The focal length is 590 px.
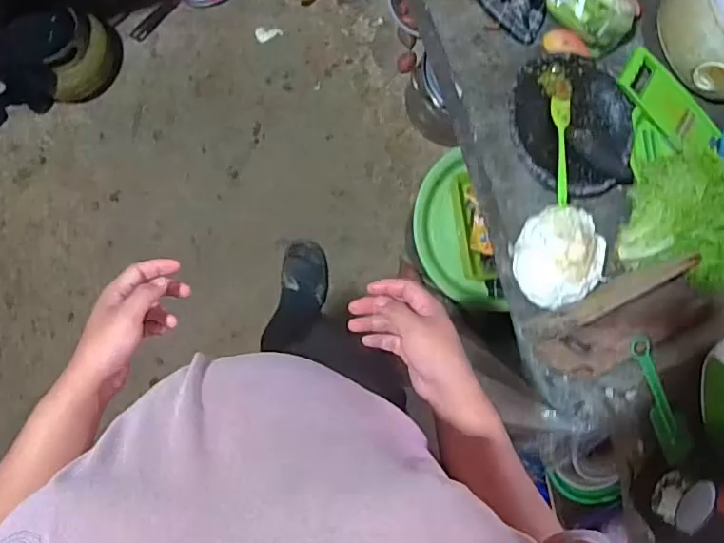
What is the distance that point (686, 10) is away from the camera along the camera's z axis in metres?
0.93

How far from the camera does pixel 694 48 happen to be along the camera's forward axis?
0.95 m

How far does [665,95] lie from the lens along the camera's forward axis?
3.260 ft

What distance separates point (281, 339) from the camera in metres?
1.39

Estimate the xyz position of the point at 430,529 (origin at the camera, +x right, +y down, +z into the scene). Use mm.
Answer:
(42, 147, 309)

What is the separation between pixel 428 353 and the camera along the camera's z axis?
2.021 ft

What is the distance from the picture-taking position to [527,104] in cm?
94.6

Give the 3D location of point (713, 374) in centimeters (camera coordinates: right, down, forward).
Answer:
(47.7, 15.3, 68.1)

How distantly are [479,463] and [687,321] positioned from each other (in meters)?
0.51

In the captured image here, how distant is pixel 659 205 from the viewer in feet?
3.12

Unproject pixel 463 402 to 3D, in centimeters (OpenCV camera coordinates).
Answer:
(10.8, 13.8, 59.6)

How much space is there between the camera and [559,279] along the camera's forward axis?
896 mm

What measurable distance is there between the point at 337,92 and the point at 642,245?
3.420 ft

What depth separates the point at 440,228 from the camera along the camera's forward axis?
1344 mm
